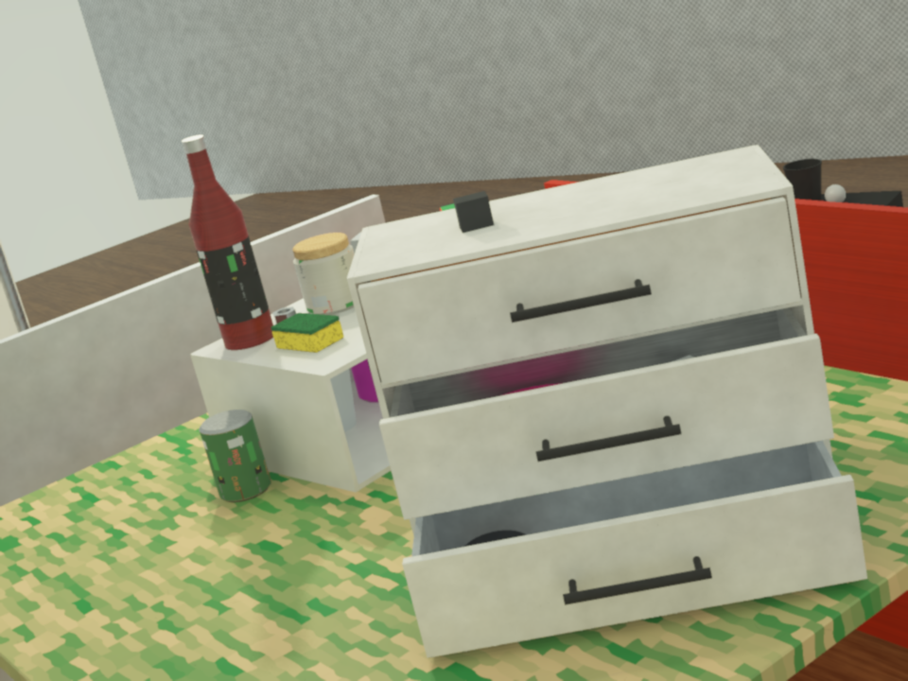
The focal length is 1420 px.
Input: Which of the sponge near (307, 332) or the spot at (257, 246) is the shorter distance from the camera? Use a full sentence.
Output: Between the sponge near (307, 332) and the spot at (257, 246), the lens is nearest to the sponge near (307, 332).
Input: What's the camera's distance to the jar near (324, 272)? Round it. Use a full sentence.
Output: The picture puts the jar near (324, 272) at a depth of 205 cm.
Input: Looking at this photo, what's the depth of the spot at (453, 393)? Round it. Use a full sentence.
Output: The estimated depth of the spot at (453, 393) from the camera is 165 cm.
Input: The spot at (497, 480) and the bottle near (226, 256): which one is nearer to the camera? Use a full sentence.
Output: In the comparison between the spot at (497, 480) and the bottle near (226, 256), the closer to the camera is the spot at (497, 480).
